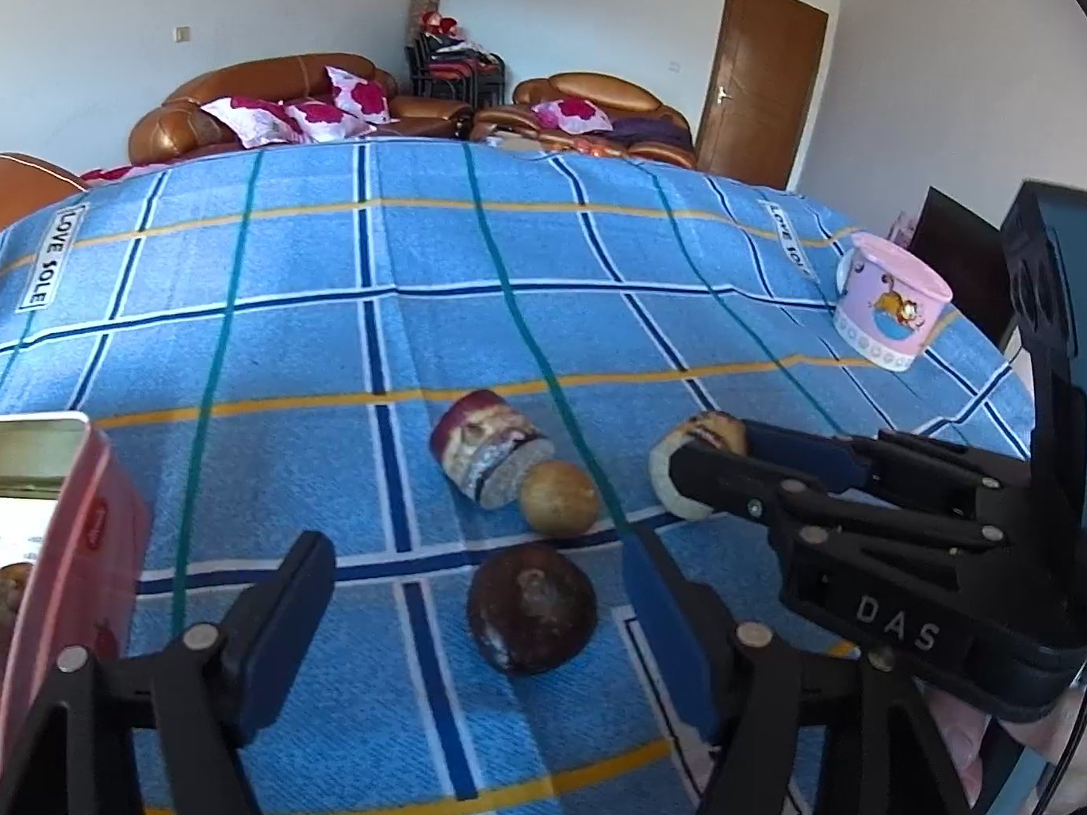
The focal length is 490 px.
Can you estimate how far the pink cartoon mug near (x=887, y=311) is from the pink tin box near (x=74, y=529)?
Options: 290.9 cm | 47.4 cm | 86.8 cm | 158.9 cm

47.4 cm

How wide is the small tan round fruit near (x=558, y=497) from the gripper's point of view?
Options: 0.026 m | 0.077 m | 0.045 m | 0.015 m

0.026 m

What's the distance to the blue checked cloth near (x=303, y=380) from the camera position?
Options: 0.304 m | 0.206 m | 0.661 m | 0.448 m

0.206 m

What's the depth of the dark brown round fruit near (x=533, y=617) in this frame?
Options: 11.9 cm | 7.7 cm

11.9 cm

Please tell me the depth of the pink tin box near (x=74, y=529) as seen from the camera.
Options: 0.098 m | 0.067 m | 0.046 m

0.098 m

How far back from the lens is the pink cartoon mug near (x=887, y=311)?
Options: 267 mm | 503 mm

267 mm

